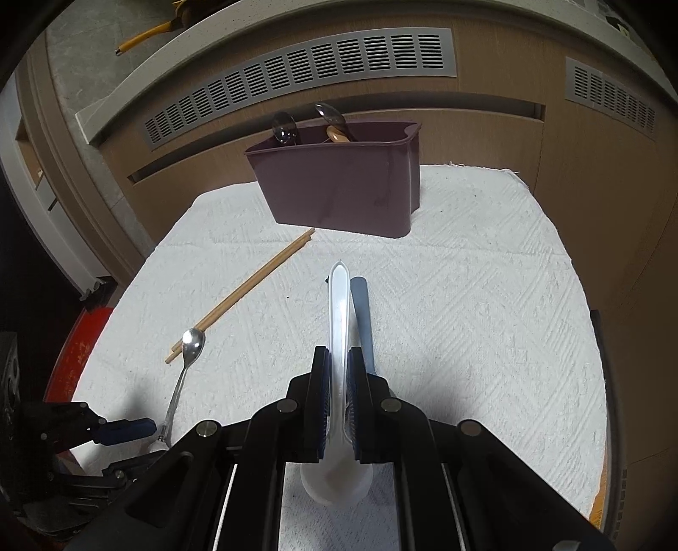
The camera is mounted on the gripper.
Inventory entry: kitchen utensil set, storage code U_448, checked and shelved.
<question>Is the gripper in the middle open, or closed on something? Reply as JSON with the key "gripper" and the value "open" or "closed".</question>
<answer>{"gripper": "closed"}</answer>
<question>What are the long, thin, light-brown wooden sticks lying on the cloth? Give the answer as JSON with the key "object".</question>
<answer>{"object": "chopsticks"}</answer>
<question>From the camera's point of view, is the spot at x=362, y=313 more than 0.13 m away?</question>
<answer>yep</answer>
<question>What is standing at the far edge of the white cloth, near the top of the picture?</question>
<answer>A purple bin holding utensils</answer>
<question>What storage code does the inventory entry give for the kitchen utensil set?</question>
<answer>The storage code is U_448.</answer>
